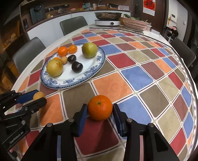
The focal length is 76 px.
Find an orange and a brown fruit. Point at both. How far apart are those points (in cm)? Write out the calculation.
Orange: pixel (100, 107), depth ≈ 10.2 cm
Brown fruit: pixel (38, 95), depth ≈ 10.8 cm
Offset across the image ≈ 11.5 cm
Depth offset = 10.8 − 10.2 = 0.6 cm
Total distance = √(offset across the image² + depth offset²) = √(11.5² + 0.6²) = 11.5 cm
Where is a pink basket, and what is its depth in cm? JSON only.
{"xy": [135, 24], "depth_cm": 39.3}
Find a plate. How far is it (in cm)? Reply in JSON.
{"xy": [74, 82], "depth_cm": 15.9}
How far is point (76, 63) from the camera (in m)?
0.18
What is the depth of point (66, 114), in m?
0.13
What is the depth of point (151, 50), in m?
0.26
